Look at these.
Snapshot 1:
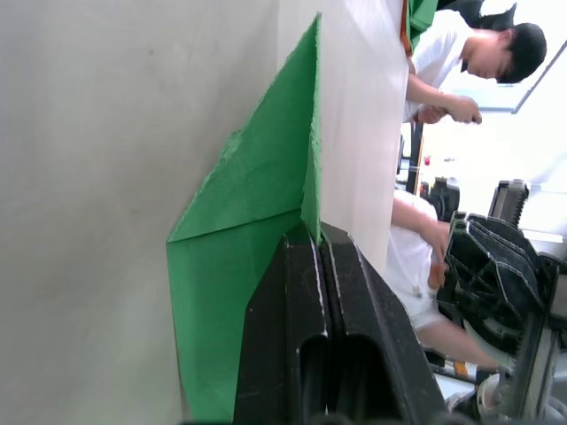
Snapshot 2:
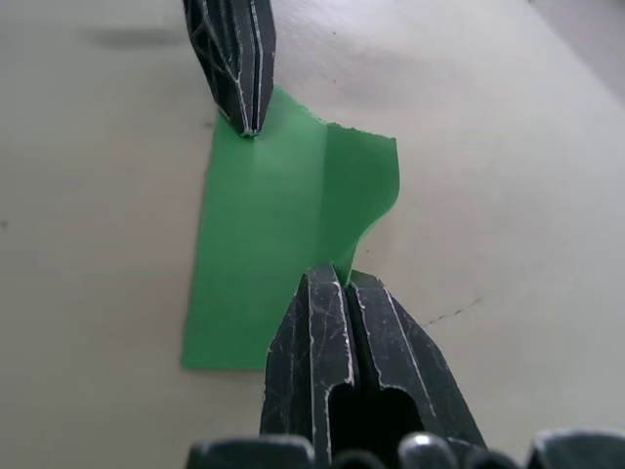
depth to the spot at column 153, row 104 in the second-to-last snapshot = 9 centimeters
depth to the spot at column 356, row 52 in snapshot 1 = 25 centimeters
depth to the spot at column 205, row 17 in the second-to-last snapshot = 10 centimeters
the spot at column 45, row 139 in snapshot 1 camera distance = 7 centimeters
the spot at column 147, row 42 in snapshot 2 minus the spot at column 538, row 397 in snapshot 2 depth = 4 centimeters
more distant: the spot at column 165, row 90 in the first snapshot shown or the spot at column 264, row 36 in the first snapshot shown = the spot at column 264, row 36 in the first snapshot shown
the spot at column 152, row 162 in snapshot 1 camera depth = 9 centimeters
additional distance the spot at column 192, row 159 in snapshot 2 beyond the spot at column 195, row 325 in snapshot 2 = 3 centimeters
